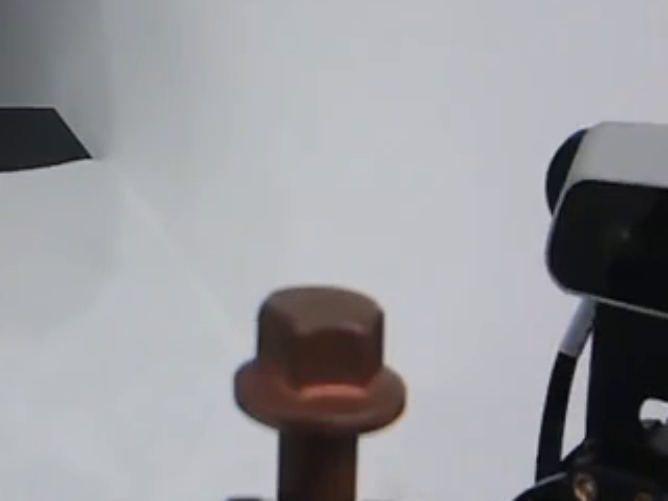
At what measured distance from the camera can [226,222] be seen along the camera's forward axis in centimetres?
58.8

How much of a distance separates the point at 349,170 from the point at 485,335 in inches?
4.44

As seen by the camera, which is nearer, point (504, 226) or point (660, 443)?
point (660, 443)

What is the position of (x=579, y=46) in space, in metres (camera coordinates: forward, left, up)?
(0.489, -0.114, 0.095)

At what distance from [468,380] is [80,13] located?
0.316m

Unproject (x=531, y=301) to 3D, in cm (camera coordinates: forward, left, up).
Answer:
(51.2, -9.7, -2.5)

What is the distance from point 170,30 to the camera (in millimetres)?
591

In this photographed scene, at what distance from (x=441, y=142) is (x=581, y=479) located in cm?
34.4

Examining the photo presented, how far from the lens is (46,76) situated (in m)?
0.634

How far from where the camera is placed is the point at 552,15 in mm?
493

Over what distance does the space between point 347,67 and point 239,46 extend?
0.223 feet

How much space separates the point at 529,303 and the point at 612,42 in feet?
0.424

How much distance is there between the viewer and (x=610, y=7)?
18.94 inches

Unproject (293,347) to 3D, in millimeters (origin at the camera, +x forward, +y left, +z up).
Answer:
(102, 4, -10)

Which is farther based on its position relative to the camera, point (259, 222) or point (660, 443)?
point (259, 222)

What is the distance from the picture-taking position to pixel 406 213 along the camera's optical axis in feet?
1.763

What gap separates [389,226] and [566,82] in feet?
0.378

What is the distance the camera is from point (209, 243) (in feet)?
1.957

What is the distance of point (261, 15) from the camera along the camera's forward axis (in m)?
0.564

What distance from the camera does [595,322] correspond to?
20.4 cm
